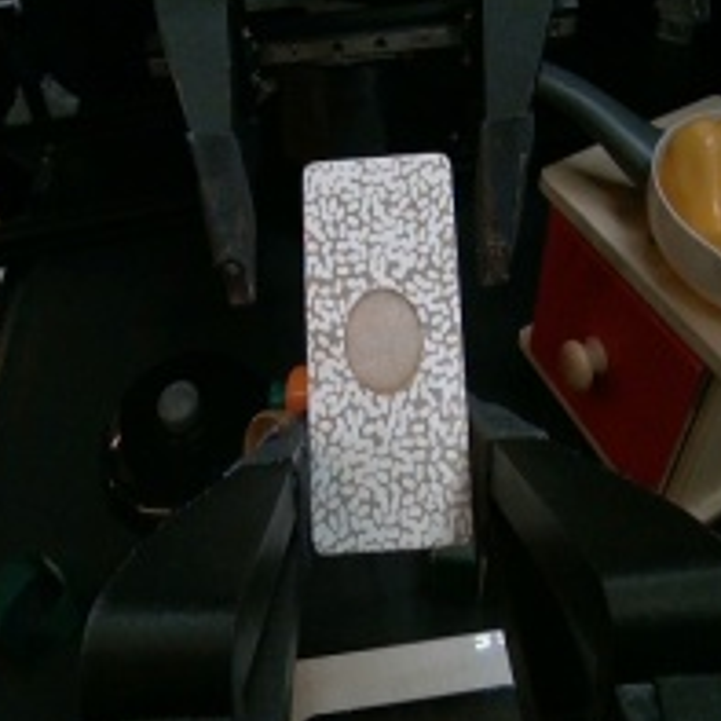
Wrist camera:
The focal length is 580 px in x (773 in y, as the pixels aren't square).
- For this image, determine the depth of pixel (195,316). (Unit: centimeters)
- Looks like 50.0 centimeters.
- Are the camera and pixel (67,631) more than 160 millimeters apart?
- Yes.
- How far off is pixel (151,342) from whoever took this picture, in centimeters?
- Estimated at 47.8 centimeters.
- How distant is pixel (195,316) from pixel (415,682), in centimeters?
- It comes to 31.6 centimeters.
